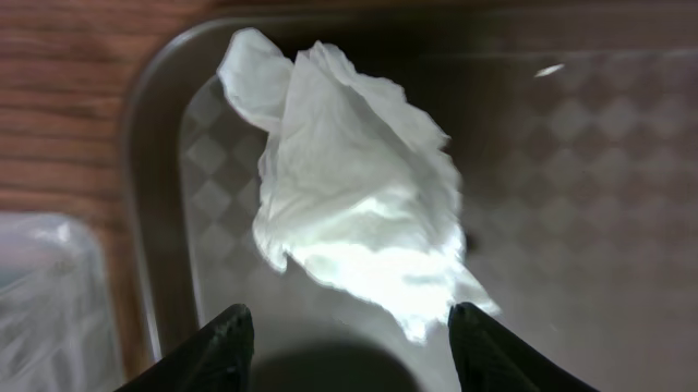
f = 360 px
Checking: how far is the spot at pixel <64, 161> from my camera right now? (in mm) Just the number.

141

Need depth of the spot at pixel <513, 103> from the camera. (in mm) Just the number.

124

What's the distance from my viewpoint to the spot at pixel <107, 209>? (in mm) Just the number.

142

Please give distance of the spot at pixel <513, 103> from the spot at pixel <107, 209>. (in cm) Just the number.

16.1

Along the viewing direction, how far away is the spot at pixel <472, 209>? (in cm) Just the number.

13.4

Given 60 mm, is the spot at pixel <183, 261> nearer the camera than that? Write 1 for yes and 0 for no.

0

